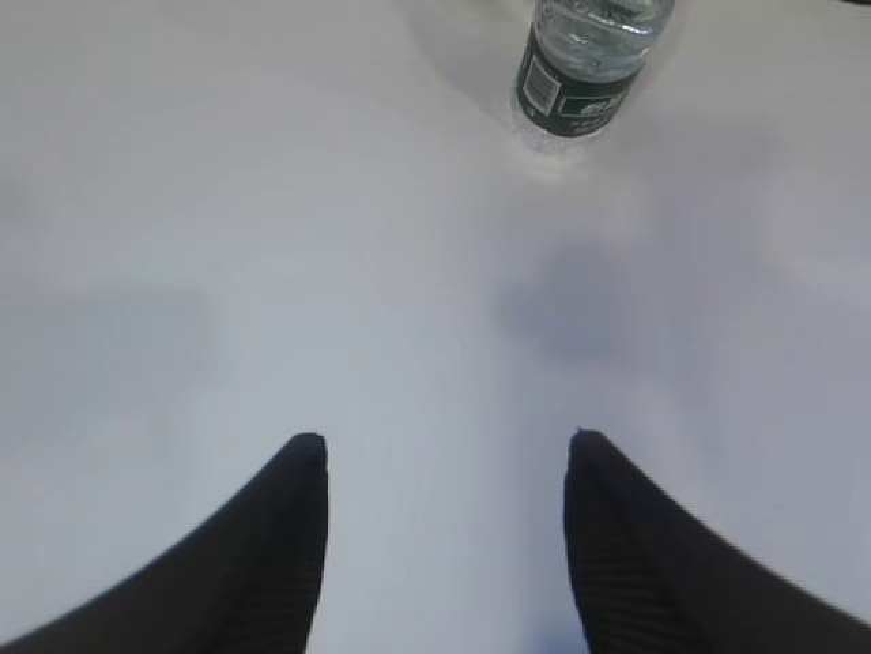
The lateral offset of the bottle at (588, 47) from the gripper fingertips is 6.5 cm to the right.
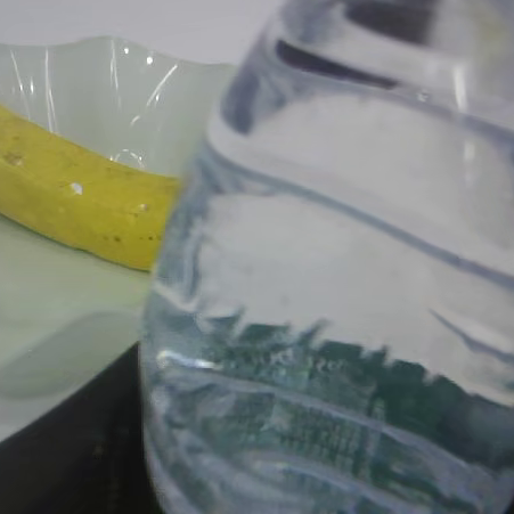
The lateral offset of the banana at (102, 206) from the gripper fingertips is 8.8 cm to the left.
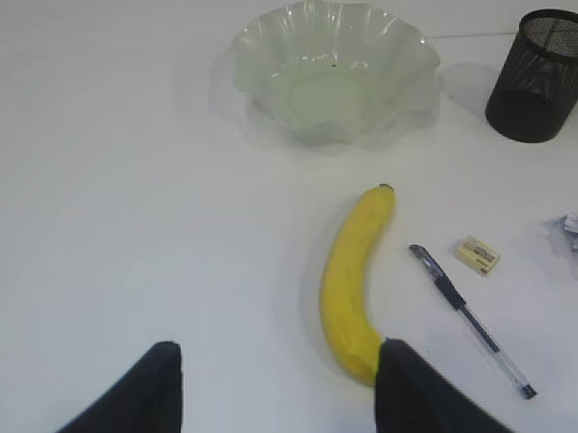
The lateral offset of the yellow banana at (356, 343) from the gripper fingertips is 6.0 cm to the right.
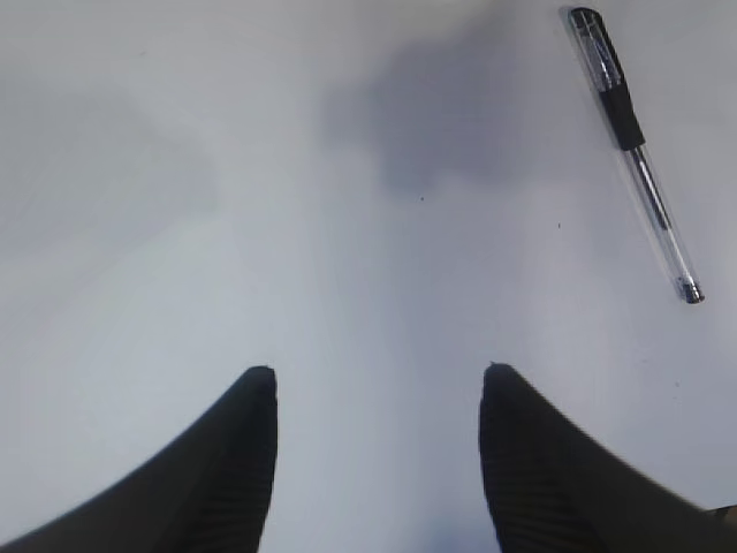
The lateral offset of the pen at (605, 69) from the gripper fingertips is 10.4 cm to the right.
